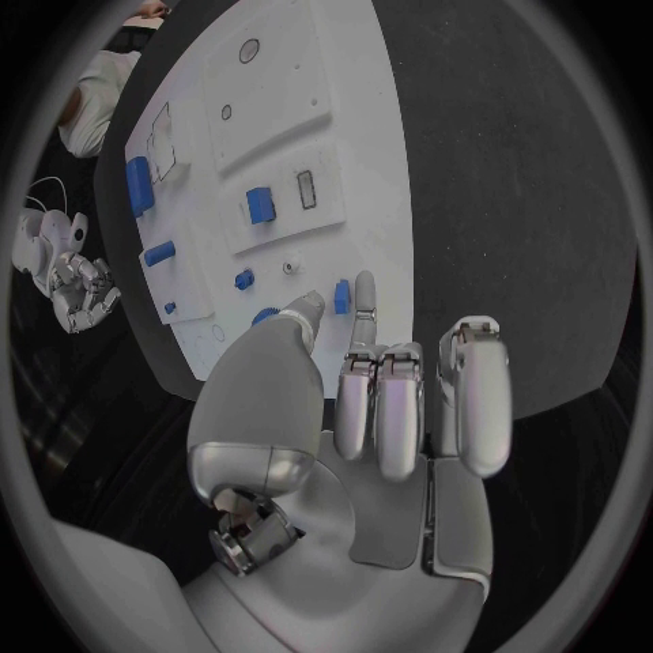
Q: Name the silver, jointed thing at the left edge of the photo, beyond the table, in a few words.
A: another robot hand
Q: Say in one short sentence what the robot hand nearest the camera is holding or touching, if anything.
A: Its thumb and index finger are closing around a small blue block, though it's unclear whether they touch it.
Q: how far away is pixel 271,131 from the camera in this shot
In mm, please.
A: 109 millimeters
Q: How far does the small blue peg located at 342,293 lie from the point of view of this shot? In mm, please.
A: 144 millimeters
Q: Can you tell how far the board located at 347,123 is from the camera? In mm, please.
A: 103 millimeters
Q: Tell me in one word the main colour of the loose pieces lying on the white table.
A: Blue
